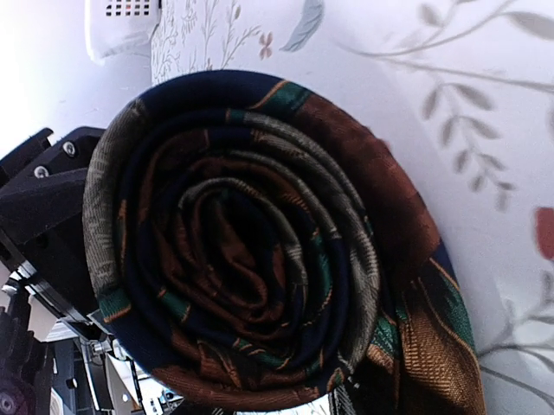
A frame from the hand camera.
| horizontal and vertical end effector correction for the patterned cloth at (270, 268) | Left: 0.3 cm, then up: 4.7 cm. |
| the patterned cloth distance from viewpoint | 6.5 cm. |
